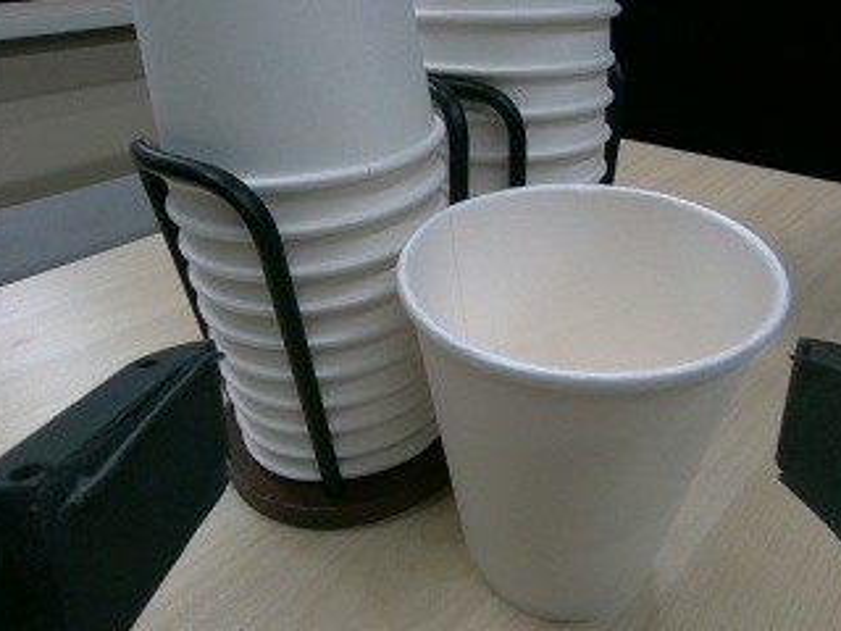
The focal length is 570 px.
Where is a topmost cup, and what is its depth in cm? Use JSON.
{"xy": [287, 88], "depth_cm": 13.5}
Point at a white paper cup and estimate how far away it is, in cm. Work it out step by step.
Pixel: (595, 295)
Edges: (462, 531), (642, 192)
Apparent size = sqrt((642 - 462)^2 + (531 - 192)^2) = 384 px
Physical size: about 11.1 cm
Distance = focal length * physical size / apparent size = 570 * 11.1 / 384 = 16.5 cm
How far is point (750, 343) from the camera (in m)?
0.105
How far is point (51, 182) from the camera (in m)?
1.356
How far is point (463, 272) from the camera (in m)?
0.167
